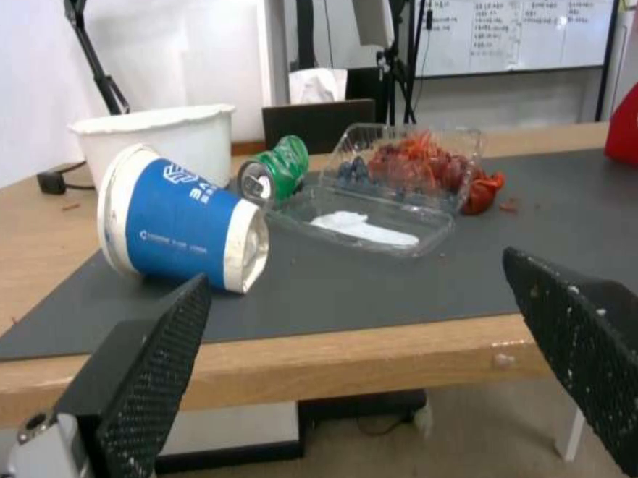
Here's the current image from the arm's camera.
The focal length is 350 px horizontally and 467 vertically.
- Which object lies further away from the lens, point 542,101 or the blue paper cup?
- Point 542,101.
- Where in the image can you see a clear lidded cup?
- I can't spot any clear lidded cup.
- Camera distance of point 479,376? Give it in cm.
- Approx. 22.2 centimeters.
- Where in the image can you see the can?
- 273,176
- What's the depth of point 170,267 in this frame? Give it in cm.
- Approx. 28.4 centimeters.
